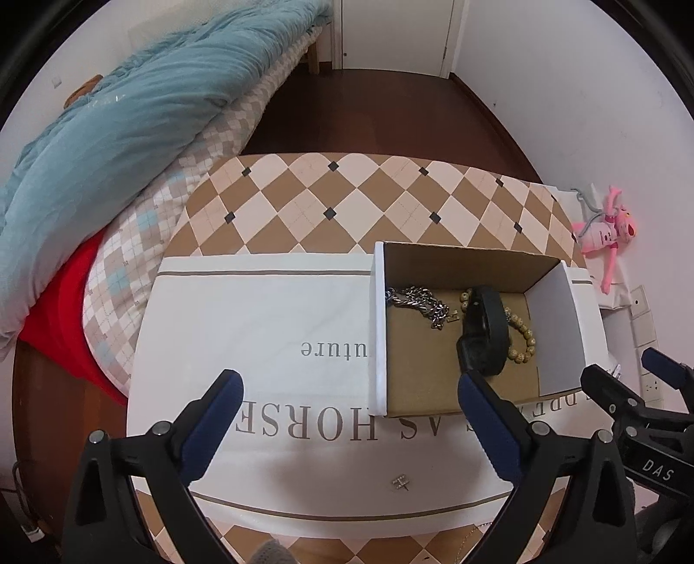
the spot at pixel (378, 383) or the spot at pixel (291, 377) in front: the spot at pixel (378, 383)
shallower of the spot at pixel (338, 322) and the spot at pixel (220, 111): the spot at pixel (338, 322)
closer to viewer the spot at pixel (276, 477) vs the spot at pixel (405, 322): the spot at pixel (276, 477)
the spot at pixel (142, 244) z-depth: 0.254 m
